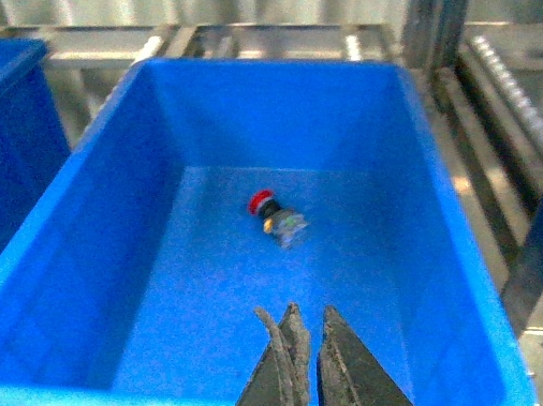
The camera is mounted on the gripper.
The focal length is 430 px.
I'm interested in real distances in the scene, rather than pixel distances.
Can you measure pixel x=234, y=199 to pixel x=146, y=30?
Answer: The actual distance between pixel x=234, y=199 and pixel x=146, y=30 is close to 784 mm.
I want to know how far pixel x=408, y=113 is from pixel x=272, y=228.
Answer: distance from pixel x=408, y=113 to pixel x=272, y=228 is roughly 206 mm
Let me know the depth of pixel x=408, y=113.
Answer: The range from the camera to pixel x=408, y=113 is 454 mm.
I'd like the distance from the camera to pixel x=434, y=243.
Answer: Pixel x=434, y=243 lies at roughly 344 mm from the camera.
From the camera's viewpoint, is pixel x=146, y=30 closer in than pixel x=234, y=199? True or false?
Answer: False.
